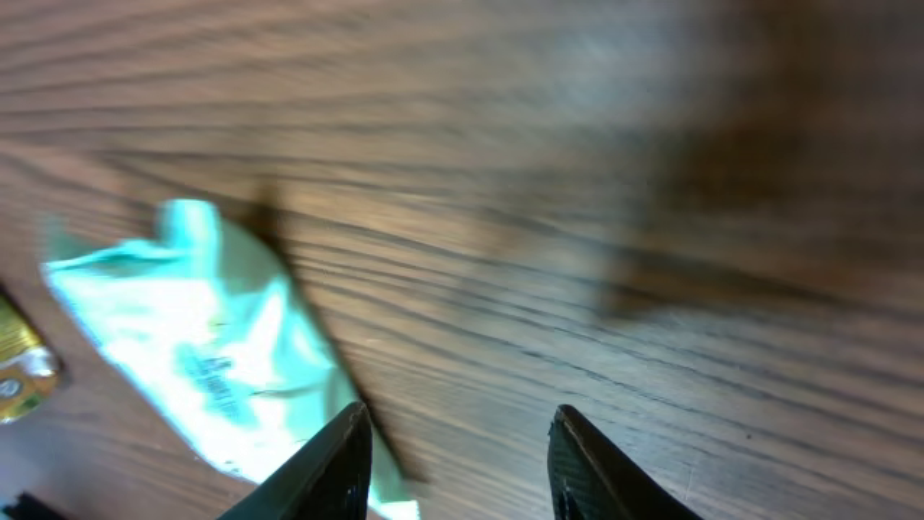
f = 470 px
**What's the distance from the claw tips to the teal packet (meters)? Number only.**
0.081

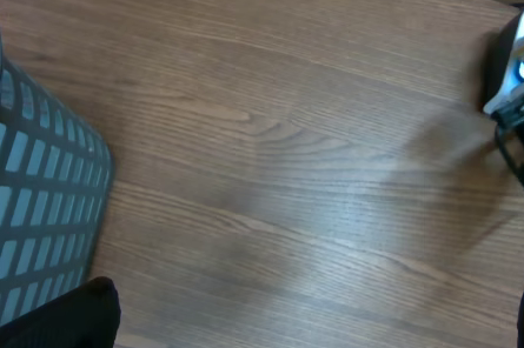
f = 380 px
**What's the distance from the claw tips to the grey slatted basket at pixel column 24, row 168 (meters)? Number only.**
0.251

